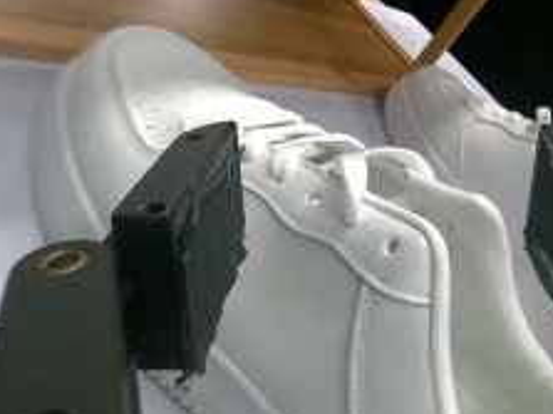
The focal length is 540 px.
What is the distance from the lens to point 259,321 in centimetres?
16.0

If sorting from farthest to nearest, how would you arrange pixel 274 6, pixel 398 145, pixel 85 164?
1. pixel 274 6
2. pixel 398 145
3. pixel 85 164

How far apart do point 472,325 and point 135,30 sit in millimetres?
180

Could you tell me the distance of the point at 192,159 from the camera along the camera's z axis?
0.296 ft

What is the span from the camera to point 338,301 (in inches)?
5.57

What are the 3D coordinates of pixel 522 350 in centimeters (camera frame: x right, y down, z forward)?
(6.7, 3.9, 14.1)

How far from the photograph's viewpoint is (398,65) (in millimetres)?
546

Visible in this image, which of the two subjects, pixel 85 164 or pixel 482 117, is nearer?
pixel 85 164

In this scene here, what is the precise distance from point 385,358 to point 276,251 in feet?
0.14

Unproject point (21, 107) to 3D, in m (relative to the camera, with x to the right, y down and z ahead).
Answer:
(-0.114, -0.045, 0.257)

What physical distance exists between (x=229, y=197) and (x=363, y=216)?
0.05 metres

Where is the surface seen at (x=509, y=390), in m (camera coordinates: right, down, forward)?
(0.064, 0.050, 0.142)

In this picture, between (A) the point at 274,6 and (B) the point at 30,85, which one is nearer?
(B) the point at 30,85

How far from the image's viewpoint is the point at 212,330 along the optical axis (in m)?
0.09

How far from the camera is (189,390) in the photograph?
187 millimetres

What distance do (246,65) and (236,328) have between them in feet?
0.80

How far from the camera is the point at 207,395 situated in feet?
0.60

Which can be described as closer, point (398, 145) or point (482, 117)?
point (482, 117)

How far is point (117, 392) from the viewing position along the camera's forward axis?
2.18 inches

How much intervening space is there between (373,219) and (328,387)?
0.05 m

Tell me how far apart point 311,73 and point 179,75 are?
0.21 metres

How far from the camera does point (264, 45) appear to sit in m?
0.41

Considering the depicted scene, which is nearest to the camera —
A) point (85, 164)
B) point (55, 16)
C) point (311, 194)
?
point (311, 194)
